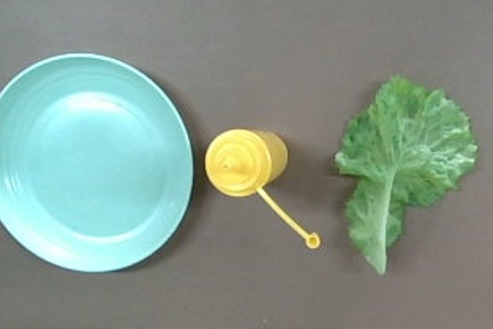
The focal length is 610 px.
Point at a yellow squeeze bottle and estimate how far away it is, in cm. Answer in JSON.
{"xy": [244, 160], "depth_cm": 42.6}
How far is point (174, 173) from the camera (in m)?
0.568
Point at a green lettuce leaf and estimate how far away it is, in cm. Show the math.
Pixel: (408, 147)
Edges: (348, 219), (449, 99)
Size in pixels = √((449 - 348)² + (219 - 99)²) = 157 px
Actual size ≈ 14.1 cm
Distance = focal length × actual size / size in pixels = 610 × 14.1 / 157 = 54.8 cm
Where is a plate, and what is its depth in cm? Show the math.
Pixel: (86, 155)
Edges: (86, 54), (86, 271)
Size in pixels = 271 - 54 = 217 px
Actual size ≈ 19.9 cm
Distance = focal length × actual size / size in pixels = 610 × 19.9 / 217 = 55.9 cm
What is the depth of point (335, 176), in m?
0.576
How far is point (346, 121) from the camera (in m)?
0.566
